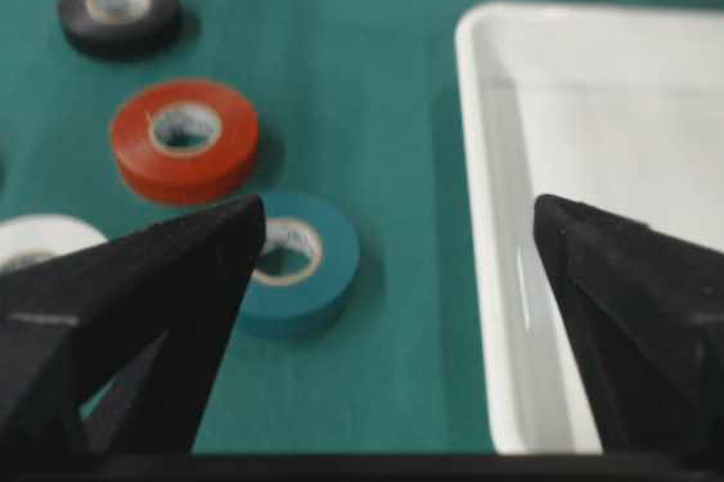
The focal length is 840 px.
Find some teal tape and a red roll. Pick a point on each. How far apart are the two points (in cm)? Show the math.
Teal tape: at (289, 305), depth ≈ 35.8 cm
Red roll: at (184, 138), depth ≈ 44.4 cm
Difference in the image plane ≈ 10.2 cm
Depth difference = 44.4 - 35.8 = 8.6 cm
Straight-line distance = √(difference in the image plane² + depth difference²) = √(10.2² + 8.6²) = 13.3 cm
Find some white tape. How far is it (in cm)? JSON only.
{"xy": [32, 238], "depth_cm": 37.2}
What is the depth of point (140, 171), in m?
0.40
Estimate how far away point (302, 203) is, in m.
0.40
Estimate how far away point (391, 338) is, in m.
0.37
